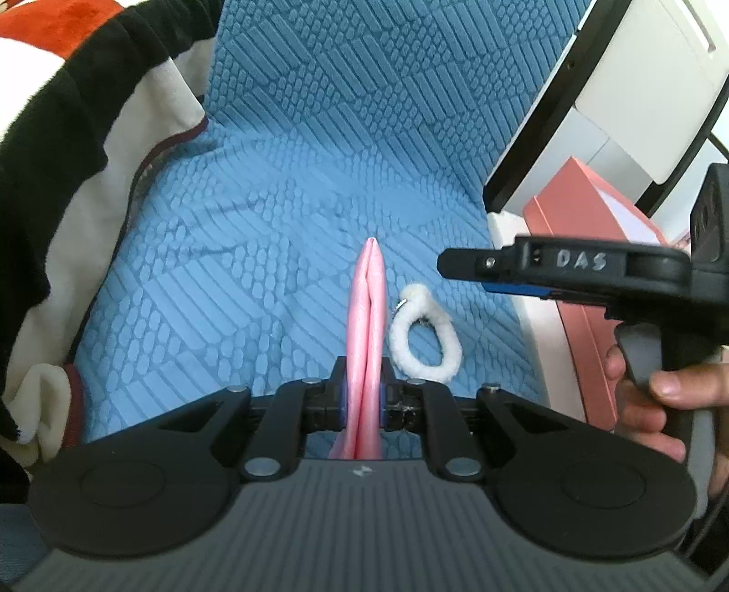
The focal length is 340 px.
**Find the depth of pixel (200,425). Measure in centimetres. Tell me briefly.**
Estimated at 7.6 centimeters.

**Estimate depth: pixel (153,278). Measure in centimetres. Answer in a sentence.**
Pixel (153,278) sits about 21.1 centimeters away.

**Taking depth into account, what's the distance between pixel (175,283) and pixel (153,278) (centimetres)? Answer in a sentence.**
My estimate is 1.8 centimeters.

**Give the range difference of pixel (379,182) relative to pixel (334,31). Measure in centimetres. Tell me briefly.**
Roughly 10.0 centimeters farther from the camera.

